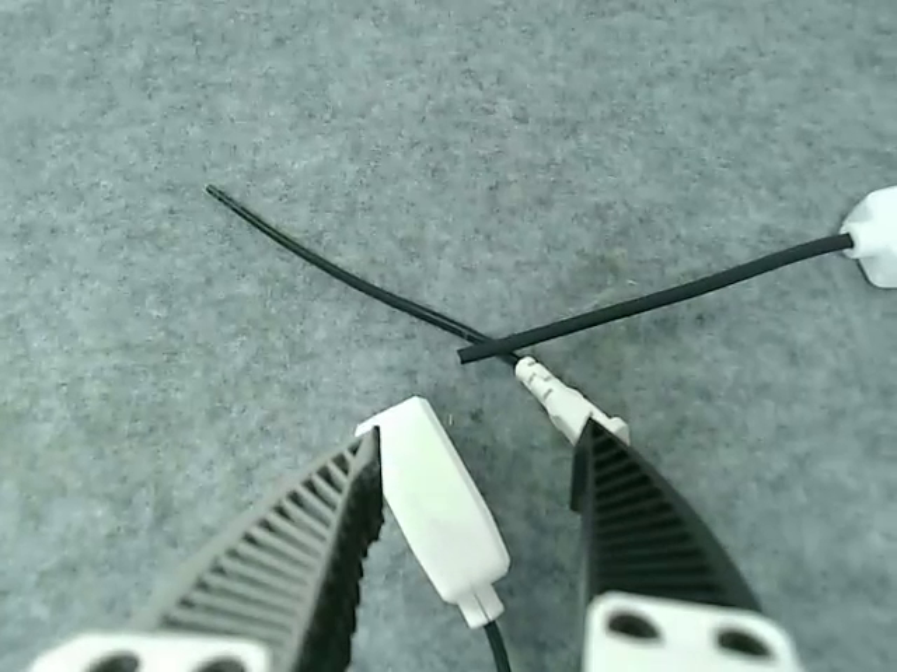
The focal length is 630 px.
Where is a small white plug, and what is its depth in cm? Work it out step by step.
Pixel: (561, 403)
Opposite edges: (556, 426), (579, 393)
Size in pixels = √((579 - 556)² + (426 - 393)²) = 40 px
Physical size ≈ 1.2 cm
Distance from the camera = focal length · physical size / size in pixels = 630 · 1.2 / 40 = 18.9 cm
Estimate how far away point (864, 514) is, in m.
0.179
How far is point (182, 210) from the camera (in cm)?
23.0
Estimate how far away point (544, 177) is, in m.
0.234
